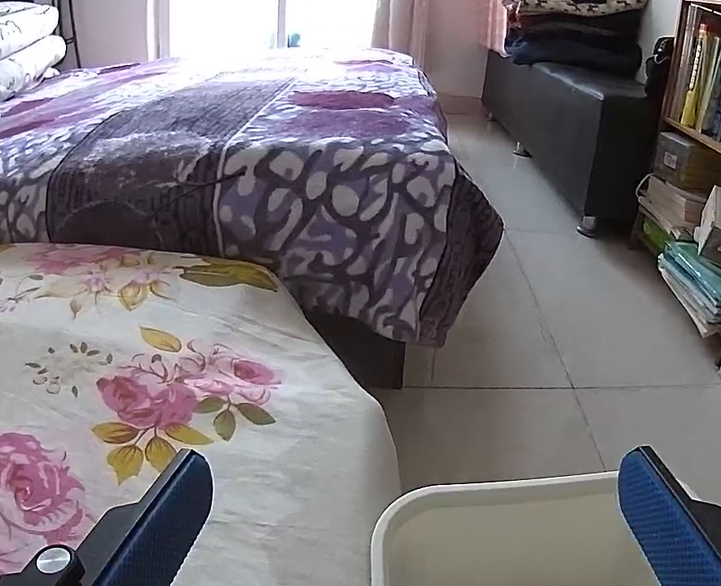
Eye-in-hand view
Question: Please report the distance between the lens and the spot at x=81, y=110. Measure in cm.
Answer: 94.0 centimeters

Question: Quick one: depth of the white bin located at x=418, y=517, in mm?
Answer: 286 millimeters

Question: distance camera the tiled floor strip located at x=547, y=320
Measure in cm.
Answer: 91.0 centimeters

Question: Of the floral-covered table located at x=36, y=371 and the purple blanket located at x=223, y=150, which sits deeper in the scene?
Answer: the purple blanket

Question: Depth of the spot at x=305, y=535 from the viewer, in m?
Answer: 0.267 meters

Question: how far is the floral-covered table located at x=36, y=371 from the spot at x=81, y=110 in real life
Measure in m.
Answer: 0.810 meters

